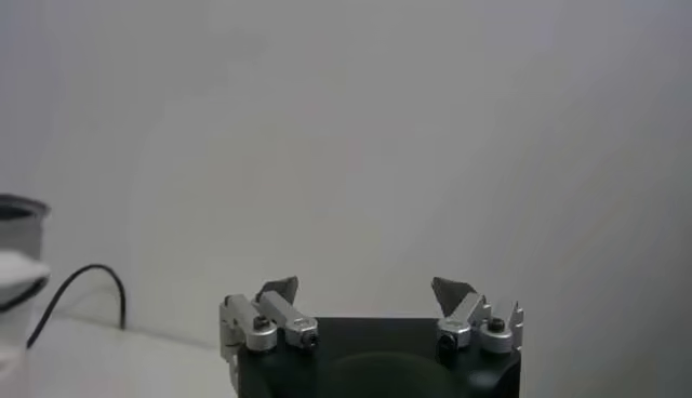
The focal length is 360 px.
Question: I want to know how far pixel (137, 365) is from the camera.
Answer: Approx. 486 mm.

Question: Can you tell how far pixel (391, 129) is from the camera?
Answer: Approx. 496 mm.

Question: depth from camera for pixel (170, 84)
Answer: Approx. 545 mm.

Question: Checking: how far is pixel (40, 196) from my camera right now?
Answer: Approx. 584 mm.

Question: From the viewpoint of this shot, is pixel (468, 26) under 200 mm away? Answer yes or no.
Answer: No.

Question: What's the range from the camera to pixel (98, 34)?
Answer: Approx. 561 mm.

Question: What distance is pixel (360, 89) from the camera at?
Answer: Approx. 499 mm.

